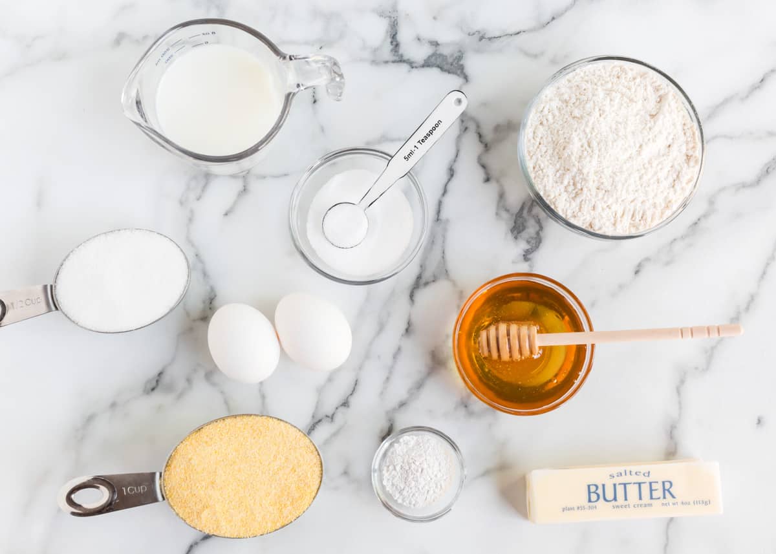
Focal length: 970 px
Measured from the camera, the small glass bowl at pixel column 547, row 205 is 59.8 cm away.
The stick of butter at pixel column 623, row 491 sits 61.8 cm from the camera.
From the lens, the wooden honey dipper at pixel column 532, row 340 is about 58.8 cm away.
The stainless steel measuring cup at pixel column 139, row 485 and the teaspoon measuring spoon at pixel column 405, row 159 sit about 25.7 cm from each other.
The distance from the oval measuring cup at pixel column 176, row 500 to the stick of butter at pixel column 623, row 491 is 27.9 cm.
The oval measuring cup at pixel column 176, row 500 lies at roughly 59.2 cm from the camera.
